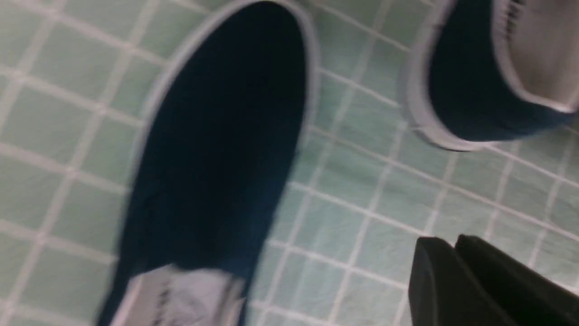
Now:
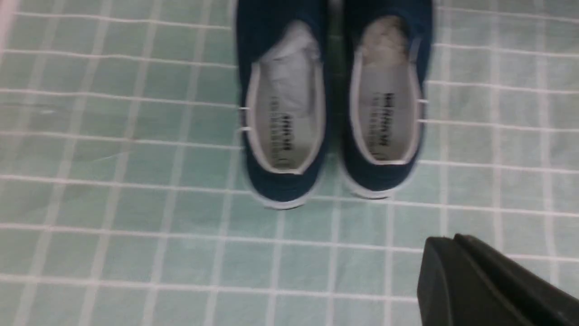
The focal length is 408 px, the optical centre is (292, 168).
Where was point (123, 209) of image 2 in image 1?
out of view
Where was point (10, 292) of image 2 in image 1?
out of view
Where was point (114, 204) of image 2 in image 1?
out of view
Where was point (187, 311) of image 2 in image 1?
out of view
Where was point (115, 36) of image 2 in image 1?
out of view
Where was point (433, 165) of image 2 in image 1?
out of view
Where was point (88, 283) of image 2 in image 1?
out of view
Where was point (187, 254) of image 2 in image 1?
out of view
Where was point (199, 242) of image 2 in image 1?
out of view
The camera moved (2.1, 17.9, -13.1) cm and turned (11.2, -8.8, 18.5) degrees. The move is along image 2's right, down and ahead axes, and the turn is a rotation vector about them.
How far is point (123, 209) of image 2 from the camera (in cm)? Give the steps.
Same point in image 1: out of view, so can't triangulate
Depth by eye: about 34.8 cm
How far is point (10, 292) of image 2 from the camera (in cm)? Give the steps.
Same point in image 1: out of view, so can't triangulate
Depth by eye: about 32.4 cm
